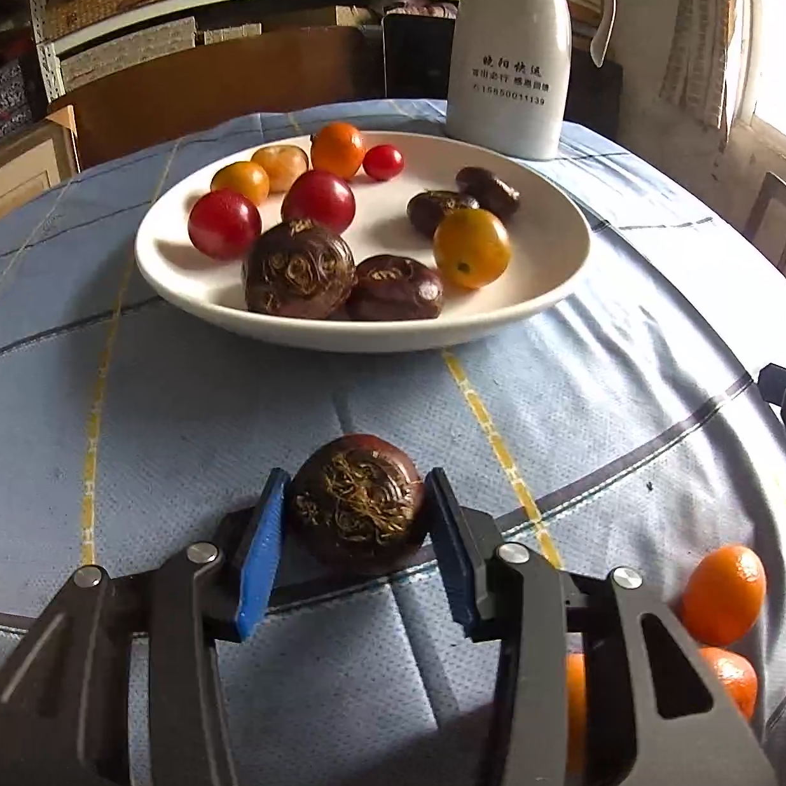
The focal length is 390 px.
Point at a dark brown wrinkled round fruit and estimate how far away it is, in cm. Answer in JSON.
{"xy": [359, 503], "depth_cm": 9.9}
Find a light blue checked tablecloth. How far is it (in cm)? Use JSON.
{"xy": [44, 442], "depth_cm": 13.7}
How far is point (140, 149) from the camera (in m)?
0.806
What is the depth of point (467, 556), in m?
0.076
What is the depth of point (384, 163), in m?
0.255
